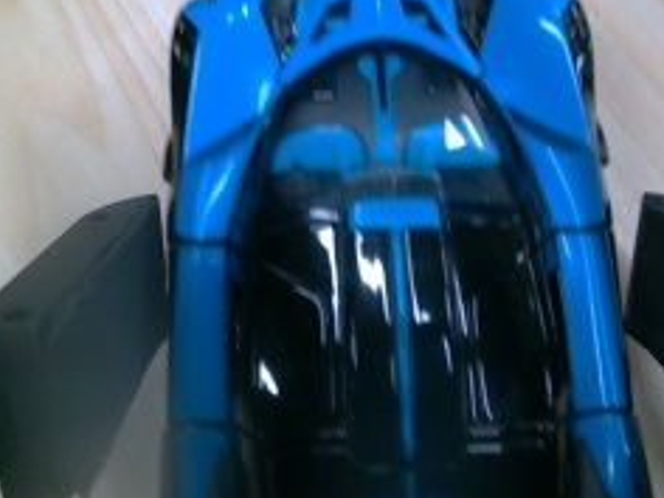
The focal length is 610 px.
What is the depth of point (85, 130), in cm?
12.0
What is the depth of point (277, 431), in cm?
6.8
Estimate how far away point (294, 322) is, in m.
0.07
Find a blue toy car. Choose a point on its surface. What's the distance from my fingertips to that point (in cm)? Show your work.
Where the fingertips would meet: at (390, 226), depth ≈ 11.2 cm
Blue toy car: at (398, 381), depth ≈ 6.5 cm
Ahead = object depth − fingertip depth = 6.5 − 11.2 = -4.7 cm
Right of the fingertips ≈ -0.3 cm
Down from the fingertips ≈ 1.4 cm
Total distance = √(ahead² + right² + down²) = √((-4.7)² + (-0.3)² + 1.4²) = 4.9 cm
